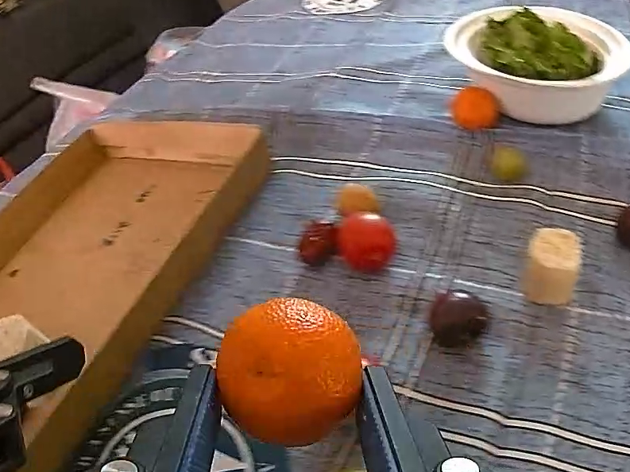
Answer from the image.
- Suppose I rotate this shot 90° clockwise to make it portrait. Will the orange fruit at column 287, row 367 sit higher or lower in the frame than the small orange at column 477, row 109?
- Higher
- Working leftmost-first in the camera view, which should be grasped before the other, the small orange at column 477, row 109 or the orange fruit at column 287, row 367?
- The orange fruit
